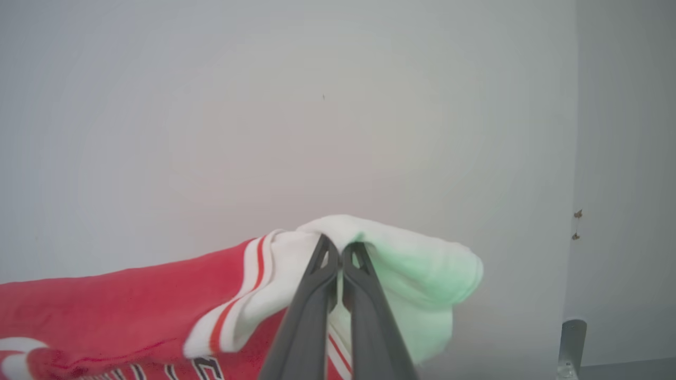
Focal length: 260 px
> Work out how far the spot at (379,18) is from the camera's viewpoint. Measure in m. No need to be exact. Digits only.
0.28
